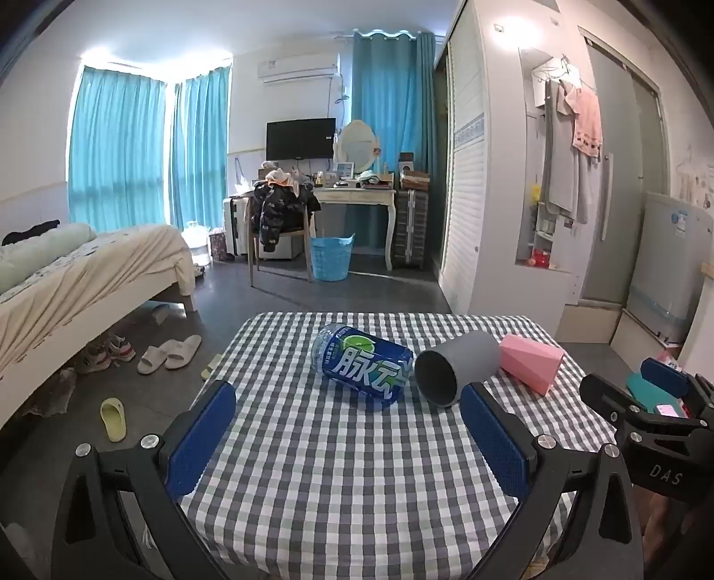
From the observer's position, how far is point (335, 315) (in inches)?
19.97

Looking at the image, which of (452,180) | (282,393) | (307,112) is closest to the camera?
(282,393)

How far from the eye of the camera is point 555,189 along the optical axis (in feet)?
2.997

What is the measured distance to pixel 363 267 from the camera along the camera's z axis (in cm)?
246.8

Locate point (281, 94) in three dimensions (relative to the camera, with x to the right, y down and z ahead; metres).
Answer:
(-0.695, -2.268, 2.257)

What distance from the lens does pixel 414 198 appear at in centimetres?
216.4

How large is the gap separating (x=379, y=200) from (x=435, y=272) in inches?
31.52

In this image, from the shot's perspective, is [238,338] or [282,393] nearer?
[282,393]

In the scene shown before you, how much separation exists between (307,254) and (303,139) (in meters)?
1.360

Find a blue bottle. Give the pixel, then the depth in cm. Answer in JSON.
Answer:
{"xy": [364, 366], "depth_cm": 29.5}

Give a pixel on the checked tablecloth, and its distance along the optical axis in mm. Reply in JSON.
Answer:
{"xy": [335, 491], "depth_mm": 204}

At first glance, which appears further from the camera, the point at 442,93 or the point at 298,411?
the point at 442,93

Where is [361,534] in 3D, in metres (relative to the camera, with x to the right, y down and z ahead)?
(0.012, 0.183, 0.163)

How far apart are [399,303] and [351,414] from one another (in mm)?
1598

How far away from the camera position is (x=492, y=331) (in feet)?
1.503

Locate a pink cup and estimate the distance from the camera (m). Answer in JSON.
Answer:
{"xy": [531, 362], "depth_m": 0.303}

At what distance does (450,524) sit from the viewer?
0.164 m

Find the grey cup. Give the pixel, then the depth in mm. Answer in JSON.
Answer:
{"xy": [455, 368], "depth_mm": 270}

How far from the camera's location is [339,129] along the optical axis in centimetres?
236.1

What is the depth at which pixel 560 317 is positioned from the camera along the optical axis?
121.4cm

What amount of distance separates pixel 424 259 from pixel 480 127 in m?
1.427
